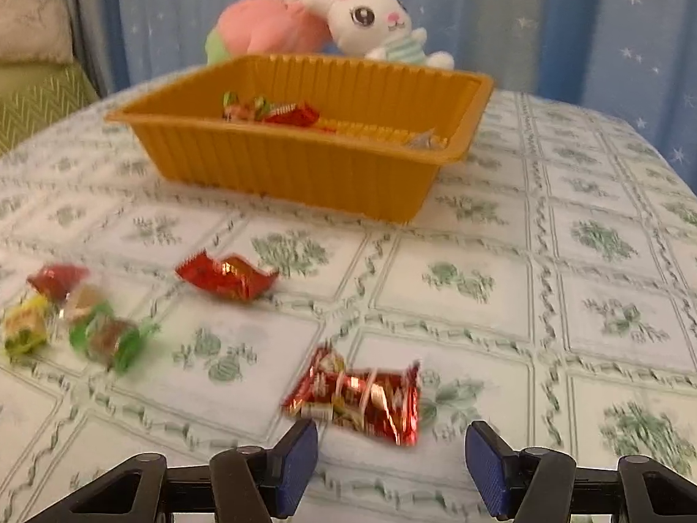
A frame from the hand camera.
Need the farther of the orange plastic tray and the red foil candy near column 234, row 280 from the camera.
a. the orange plastic tray
b. the red foil candy
Answer: a
teleop here, will the red foil candy near column 234, row 280 fit between the pads at 4 centimeters open?
a. Yes
b. No
Answer: a
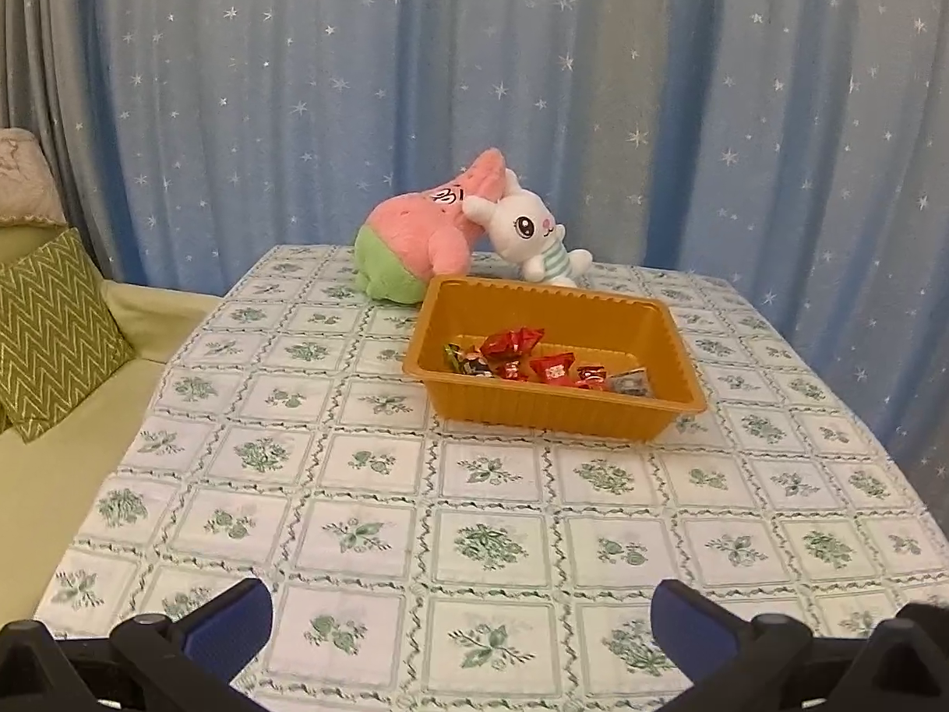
Need the farther of the white bunny plush and the floral checked cloth from the camera.
a. the floral checked cloth
b. the white bunny plush
Answer: b
teleop here, will the orange plastic tray fit between the pads at 40 centimeters open?
a. No
b. Yes
Answer: b
